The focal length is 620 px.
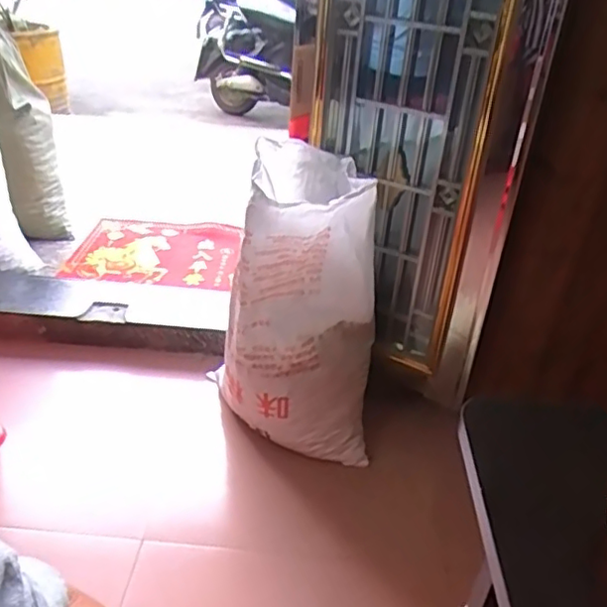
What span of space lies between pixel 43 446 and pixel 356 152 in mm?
1205

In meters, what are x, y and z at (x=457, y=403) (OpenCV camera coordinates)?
(0.355, 0.229, 1.420)

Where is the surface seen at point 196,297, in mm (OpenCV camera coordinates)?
(-298, -18, 1722)

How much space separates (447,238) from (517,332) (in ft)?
0.97

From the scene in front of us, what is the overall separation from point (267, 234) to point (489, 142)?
0.46 meters

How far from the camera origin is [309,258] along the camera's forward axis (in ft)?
3.80

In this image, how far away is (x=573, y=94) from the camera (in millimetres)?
1156

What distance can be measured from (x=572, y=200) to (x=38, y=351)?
1.37m

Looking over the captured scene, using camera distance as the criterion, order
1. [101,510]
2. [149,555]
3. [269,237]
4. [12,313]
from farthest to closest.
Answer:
[101,510]
[12,313]
[149,555]
[269,237]

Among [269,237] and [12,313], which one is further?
[12,313]

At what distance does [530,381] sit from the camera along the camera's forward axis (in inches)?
55.64

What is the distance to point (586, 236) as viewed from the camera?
4.250ft

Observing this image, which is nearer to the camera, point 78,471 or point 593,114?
point 593,114

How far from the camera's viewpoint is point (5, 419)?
67.69 inches

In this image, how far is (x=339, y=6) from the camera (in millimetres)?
1220

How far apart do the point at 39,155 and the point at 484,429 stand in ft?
5.00

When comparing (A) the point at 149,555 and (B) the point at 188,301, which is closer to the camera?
(A) the point at 149,555

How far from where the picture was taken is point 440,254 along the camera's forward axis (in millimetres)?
1321

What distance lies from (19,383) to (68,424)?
17.8 cm

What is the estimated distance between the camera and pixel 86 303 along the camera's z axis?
5.554 ft

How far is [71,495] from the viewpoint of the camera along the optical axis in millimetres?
1778

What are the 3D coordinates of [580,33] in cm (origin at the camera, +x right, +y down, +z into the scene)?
(49.0, -47.8, 109.1)

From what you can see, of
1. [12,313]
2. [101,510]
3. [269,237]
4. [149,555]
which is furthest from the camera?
[101,510]
